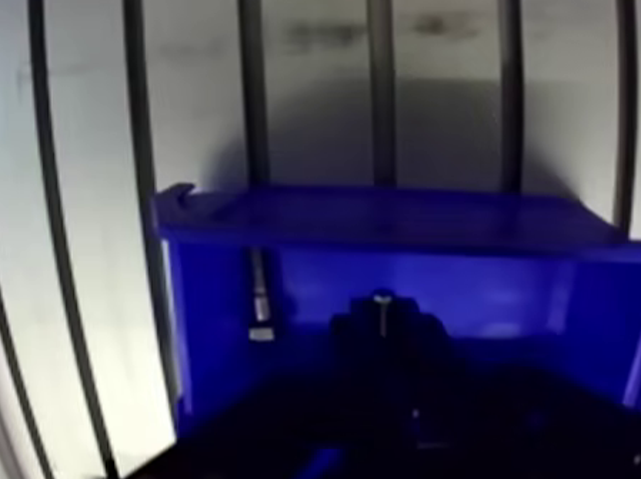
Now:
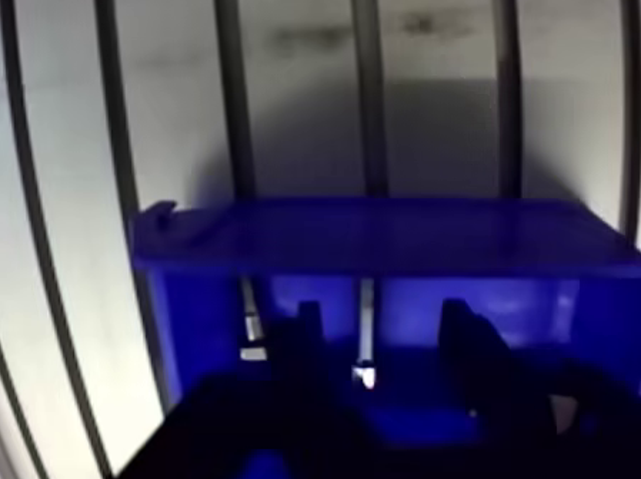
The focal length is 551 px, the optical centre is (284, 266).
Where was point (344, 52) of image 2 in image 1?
[359, 48]
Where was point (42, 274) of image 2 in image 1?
[55, 254]
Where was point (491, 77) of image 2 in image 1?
[495, 78]
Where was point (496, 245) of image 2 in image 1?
[498, 228]
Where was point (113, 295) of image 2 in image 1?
[125, 276]
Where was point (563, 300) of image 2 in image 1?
[559, 289]
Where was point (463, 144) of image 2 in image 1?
[467, 140]
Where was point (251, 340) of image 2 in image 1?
[260, 320]
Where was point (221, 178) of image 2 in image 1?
[237, 167]
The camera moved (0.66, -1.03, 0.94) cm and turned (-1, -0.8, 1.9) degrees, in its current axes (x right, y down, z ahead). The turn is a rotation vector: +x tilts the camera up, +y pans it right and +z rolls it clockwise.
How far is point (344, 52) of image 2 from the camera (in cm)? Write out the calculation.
Same point in image 1: (359, 48)
Lens distortion: too large to triangulate
Depth ≈ 18.2 cm
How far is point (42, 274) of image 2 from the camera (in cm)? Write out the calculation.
Same point in image 1: (55, 254)
Lens distortion: too large to triangulate
Depth ≈ 24.0 cm
